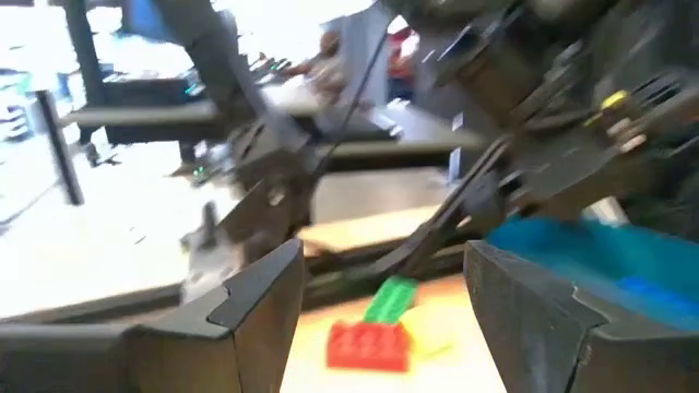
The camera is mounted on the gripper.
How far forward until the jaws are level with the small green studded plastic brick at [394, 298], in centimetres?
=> 17.5 cm
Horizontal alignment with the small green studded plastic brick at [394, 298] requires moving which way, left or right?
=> Right
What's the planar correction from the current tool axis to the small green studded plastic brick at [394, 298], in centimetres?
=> 2.8 cm right; 13.8 cm down
